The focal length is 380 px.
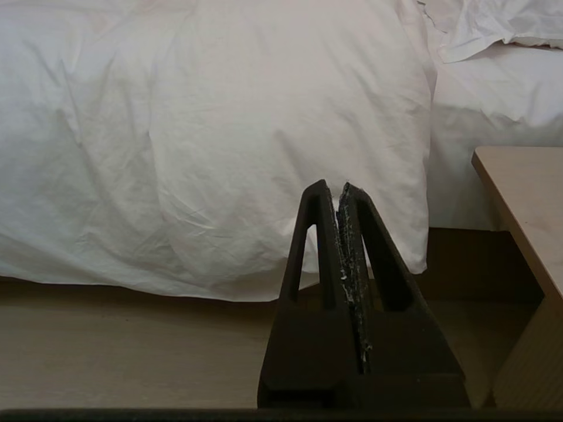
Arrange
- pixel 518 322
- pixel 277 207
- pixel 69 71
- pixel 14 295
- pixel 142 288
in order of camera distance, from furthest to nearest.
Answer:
pixel 14 295 > pixel 518 322 > pixel 142 288 > pixel 69 71 > pixel 277 207

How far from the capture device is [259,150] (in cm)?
47.9

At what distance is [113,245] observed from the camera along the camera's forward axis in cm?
65.3

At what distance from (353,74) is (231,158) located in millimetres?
188

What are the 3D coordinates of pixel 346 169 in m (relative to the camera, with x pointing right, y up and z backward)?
(0.083, 0.053, -0.472)

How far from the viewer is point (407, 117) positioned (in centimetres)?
46.8

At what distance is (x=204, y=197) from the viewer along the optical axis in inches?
19.86

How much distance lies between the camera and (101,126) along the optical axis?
58.3 cm

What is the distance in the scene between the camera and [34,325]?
0.886 meters

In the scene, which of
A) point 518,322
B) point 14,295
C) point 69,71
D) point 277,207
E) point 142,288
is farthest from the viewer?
point 14,295

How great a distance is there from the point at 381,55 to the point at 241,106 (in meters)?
0.189

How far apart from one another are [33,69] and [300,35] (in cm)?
40.6

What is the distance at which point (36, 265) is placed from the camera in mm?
694

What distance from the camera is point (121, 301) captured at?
0.925 meters

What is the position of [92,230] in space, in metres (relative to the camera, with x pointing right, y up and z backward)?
(-0.309, -0.032, -0.649)

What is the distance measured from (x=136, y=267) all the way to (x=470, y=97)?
1.950 feet

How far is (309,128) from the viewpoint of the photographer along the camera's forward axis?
0.471m

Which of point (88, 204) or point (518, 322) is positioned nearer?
point (88, 204)

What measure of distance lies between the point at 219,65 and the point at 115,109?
0.175m

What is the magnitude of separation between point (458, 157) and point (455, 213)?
0.104 m

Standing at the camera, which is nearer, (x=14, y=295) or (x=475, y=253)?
(x=475, y=253)

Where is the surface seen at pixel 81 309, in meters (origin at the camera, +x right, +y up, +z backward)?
(-0.462, -0.228, -0.915)

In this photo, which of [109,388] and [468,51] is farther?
[109,388]
